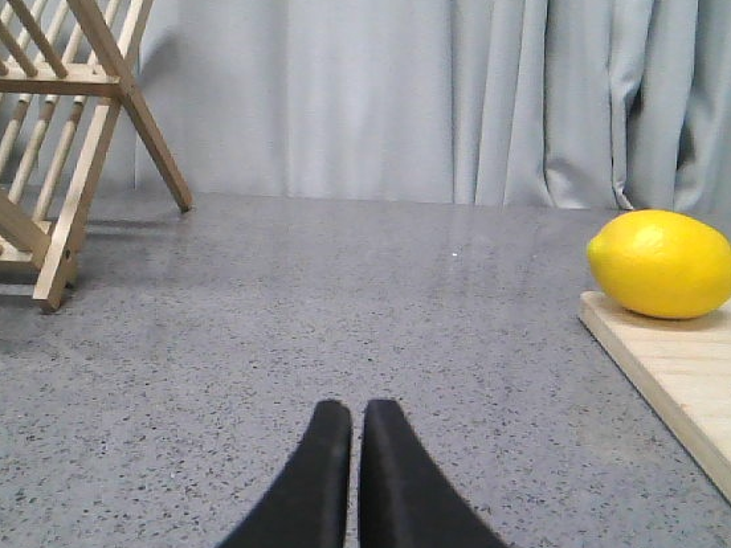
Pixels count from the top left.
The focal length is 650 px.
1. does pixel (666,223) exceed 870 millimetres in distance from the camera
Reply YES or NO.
NO
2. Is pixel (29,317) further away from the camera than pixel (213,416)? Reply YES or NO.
YES
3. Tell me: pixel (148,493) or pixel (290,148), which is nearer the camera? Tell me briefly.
Pixel (148,493) is closer.
